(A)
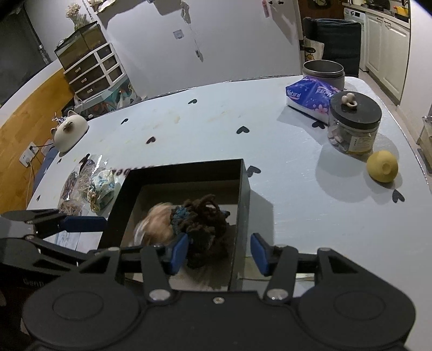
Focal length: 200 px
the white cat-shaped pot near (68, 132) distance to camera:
61.0 centimeters
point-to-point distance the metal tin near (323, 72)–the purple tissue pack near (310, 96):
10.0 centimeters
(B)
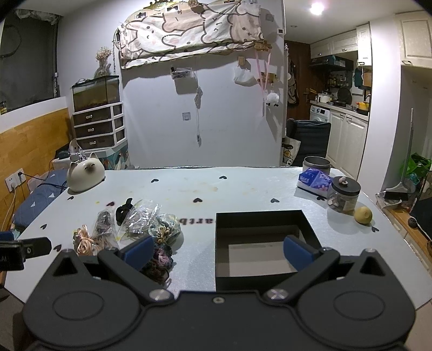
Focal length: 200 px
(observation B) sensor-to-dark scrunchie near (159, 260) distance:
36.1 centimeters
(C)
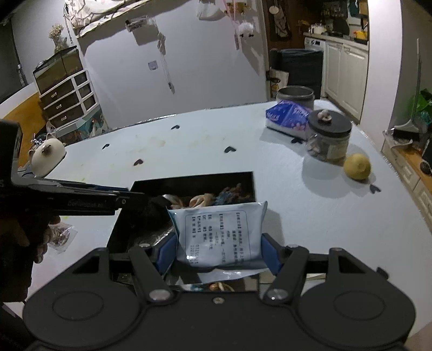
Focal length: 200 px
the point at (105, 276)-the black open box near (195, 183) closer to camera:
the point at (105, 276)
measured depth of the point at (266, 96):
117.9 centimeters
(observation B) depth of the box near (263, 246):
42.4 centimeters
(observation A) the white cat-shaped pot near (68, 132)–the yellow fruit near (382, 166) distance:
94.4 centimeters
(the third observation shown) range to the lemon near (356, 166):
31.0 centimeters
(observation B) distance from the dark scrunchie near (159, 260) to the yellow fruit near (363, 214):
52.9 centimeters
